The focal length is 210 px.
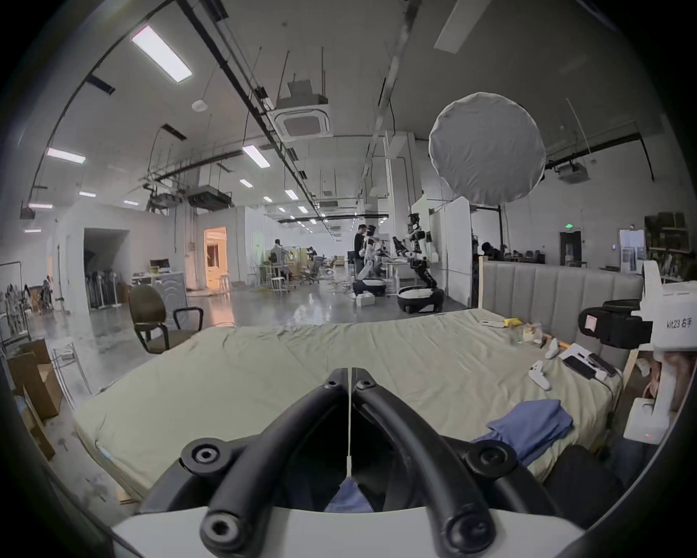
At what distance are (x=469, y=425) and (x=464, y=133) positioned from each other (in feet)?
4.996

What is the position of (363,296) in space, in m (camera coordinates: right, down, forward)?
(0.277, 0.298, 3.777)

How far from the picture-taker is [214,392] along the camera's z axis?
0.531 m

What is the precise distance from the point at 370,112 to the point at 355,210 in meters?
4.089

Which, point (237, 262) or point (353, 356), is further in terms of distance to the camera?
point (237, 262)

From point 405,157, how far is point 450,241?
4.286m

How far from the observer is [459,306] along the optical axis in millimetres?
3028

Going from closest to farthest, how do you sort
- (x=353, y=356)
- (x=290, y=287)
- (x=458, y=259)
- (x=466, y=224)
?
(x=353, y=356) → (x=466, y=224) → (x=458, y=259) → (x=290, y=287)

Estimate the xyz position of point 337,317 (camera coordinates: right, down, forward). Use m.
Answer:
(-0.181, 0.593, 3.247)

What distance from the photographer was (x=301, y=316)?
3376mm

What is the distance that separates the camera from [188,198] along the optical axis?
5.308 meters

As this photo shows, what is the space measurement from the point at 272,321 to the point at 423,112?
6.708m

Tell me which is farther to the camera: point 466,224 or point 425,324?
point 466,224

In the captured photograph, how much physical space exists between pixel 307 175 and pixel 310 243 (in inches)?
122.55

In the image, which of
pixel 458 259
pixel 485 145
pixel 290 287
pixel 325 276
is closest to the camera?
pixel 485 145

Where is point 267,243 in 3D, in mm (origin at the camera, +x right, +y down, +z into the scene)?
(-3226, -1444, 7715)

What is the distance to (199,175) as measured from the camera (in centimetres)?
574.1

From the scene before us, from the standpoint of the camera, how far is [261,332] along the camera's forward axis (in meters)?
1.136

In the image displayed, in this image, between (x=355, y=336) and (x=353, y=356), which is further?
(x=355, y=336)

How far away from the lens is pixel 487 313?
3.898ft

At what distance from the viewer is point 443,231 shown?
12.340ft

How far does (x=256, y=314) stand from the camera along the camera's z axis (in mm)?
3597

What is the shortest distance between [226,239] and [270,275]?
2.566 metres
